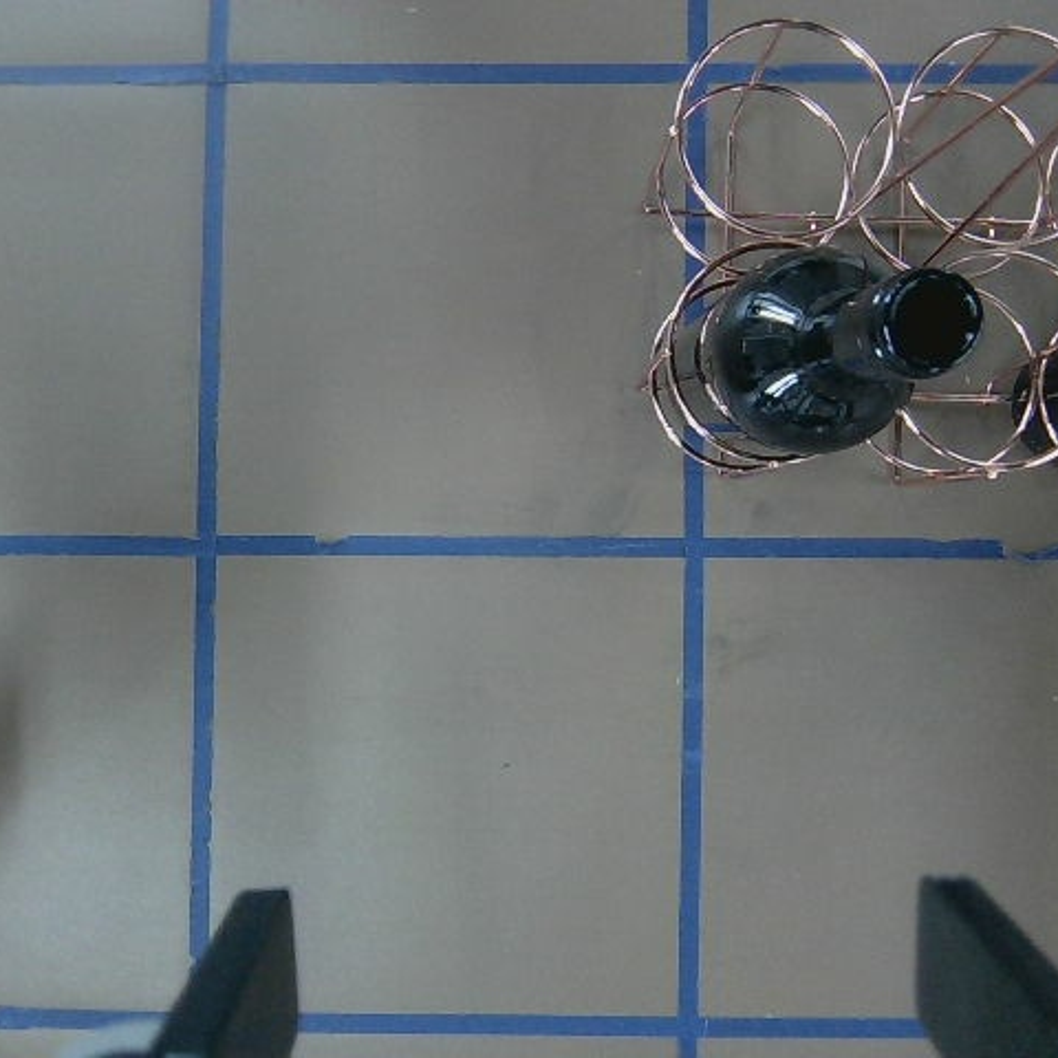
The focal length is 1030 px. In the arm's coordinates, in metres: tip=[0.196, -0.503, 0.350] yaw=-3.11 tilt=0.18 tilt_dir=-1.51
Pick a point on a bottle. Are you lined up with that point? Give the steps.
Bottle: at (818, 342)
Where the gripper would land: (554, 695)
Gap right in the picture ≈ 0.081 m
Gap up in the picture ≈ 0.126 m
Picture right, in the arm's axes = (cos(yaw), sin(yaw)) = (cos(-3.11), sin(-3.11)) = (-1.000, -0.032)
Picture up, in the arm's axes = (-sin(yaw), cos(yaw)) = (0.032, -1.000)
Move = gap right · picture right + gap up · picture up = 0.081 · (-1.000, -0.032) + 0.126 · (0.032, -1.000) = (-0.077, -0.129) m
New position = tip + move = (0.196, -0.503) + (-0.077, -0.129) = (0.119, -0.632) m
Distance to move = √((-0.077)² + (-0.129)²) = 0.150 m
Lined up (within 0.02 m)? 0.150 ≥ 0.02, so no
